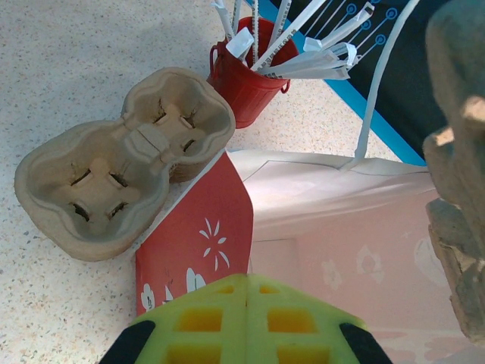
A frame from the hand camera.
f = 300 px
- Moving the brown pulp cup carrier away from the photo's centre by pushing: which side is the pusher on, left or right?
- right
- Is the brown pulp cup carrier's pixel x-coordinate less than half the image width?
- yes
